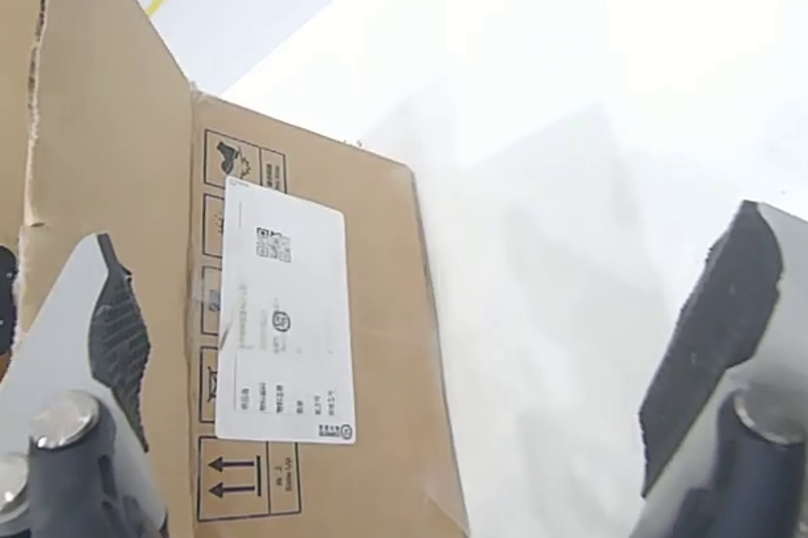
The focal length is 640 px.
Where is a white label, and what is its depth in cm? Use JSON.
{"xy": [284, 332], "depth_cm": 31.6}
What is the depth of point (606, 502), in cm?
28.1
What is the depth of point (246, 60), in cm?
215.9
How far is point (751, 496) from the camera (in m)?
0.068
